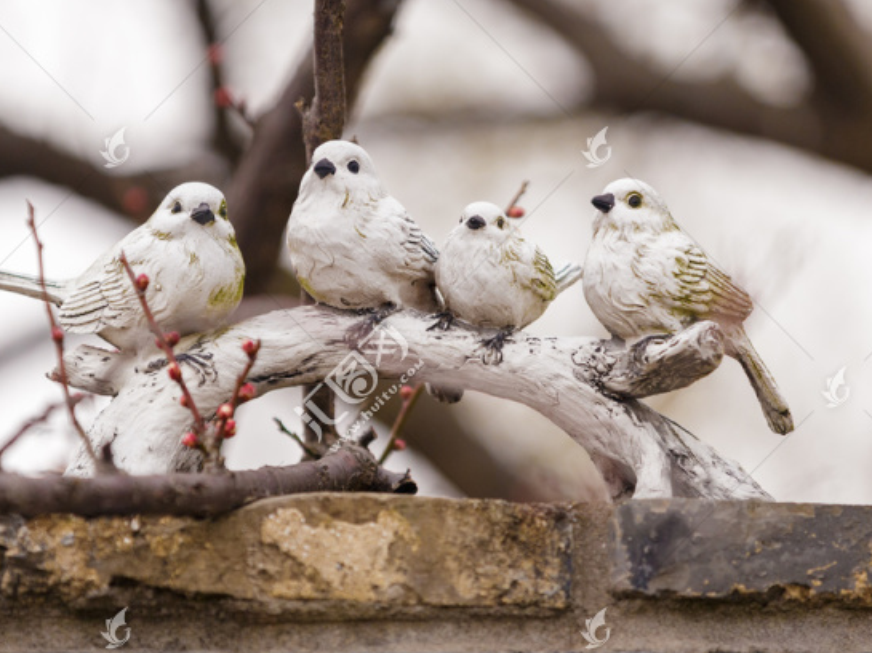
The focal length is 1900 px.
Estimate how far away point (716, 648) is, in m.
0.741
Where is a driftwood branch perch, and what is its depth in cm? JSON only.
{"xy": [436, 359], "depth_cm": 82.0}
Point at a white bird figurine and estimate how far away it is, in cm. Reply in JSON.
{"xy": [168, 264], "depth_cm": 82.0}
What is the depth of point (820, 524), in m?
0.749
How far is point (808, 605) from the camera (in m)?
0.750
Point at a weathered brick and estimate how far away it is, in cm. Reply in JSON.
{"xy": [298, 552], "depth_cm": 73.7}
